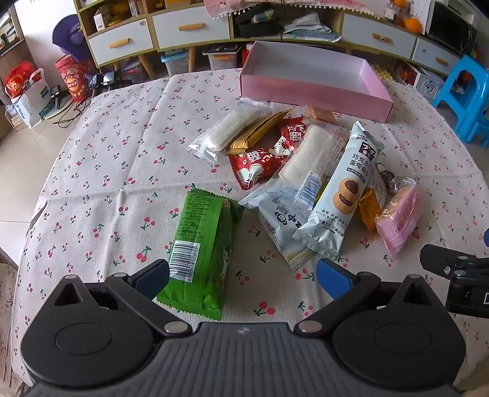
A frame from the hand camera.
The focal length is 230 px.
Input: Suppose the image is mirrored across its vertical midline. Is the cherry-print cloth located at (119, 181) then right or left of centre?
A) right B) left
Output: A
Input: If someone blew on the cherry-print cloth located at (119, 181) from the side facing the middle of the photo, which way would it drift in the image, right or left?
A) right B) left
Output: B
